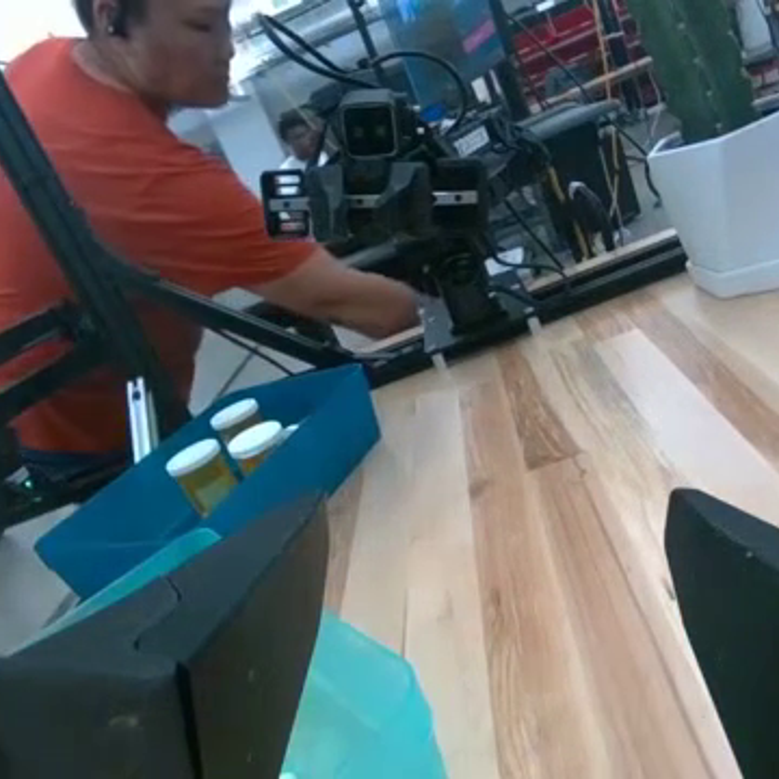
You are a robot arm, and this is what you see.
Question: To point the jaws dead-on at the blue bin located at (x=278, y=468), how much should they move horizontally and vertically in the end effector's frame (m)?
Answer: 0.12 metres to the left / 0.18 metres down

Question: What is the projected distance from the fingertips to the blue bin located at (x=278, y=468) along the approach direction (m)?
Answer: ~0.38 metres

